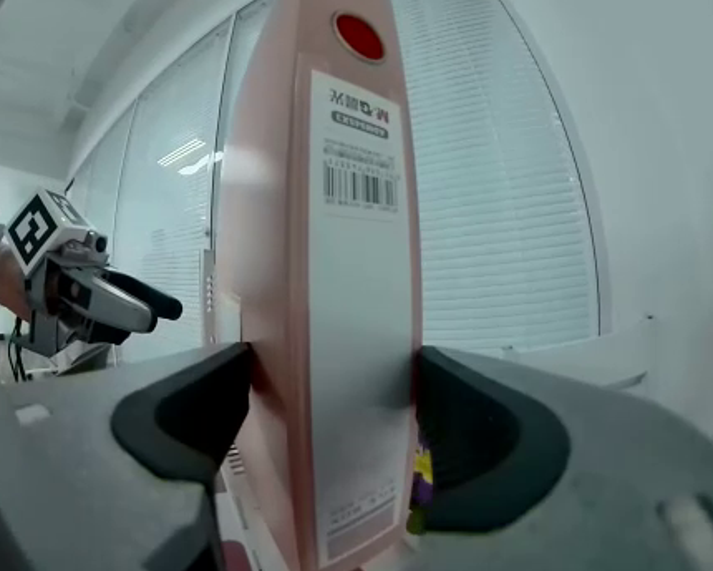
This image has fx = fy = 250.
The z-distance from the camera to the spot at pixel (208, 150) is 789 mm.
The z-distance from the camera to the spot at pixel (295, 98) is 64 mm.
The estimated depth of the spot at pixel (548, 180) from the camera is 445 mm.
Ranking the spot at pixel (552, 317) and the spot at pixel (206, 233) by depth, the farther comes out as the spot at pixel (206, 233).
